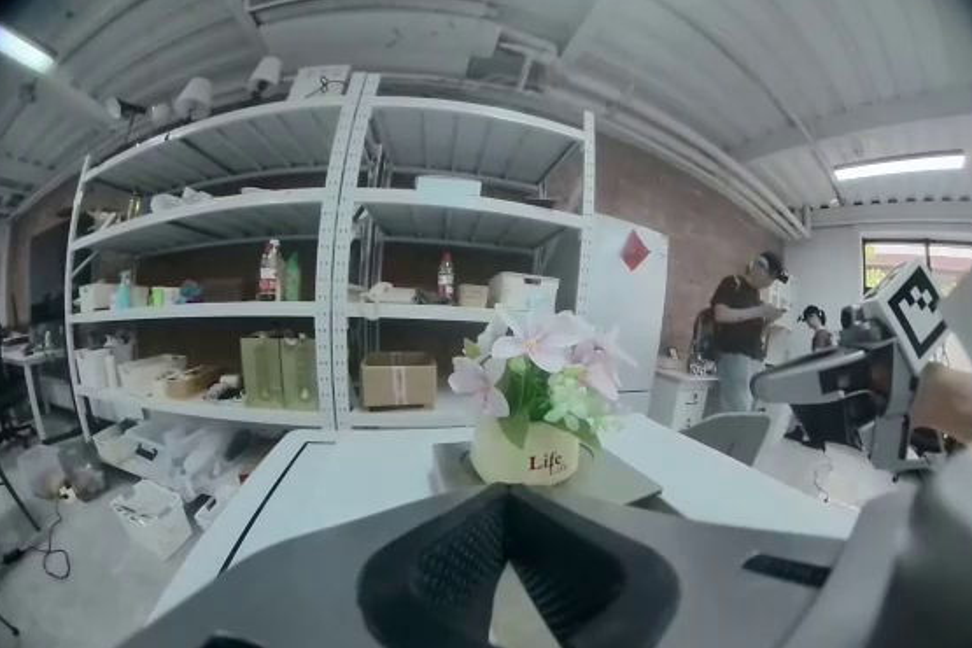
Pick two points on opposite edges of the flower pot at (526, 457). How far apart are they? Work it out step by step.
Physical size: about 11.6 cm
Opposite edges: (471, 449), (576, 456)
Apparent size = sqrt((576 - 471)^2 + (456 - 449)^2) = 105 px
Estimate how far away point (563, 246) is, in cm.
122.0
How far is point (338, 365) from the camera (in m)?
0.898
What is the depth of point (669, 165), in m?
1.786
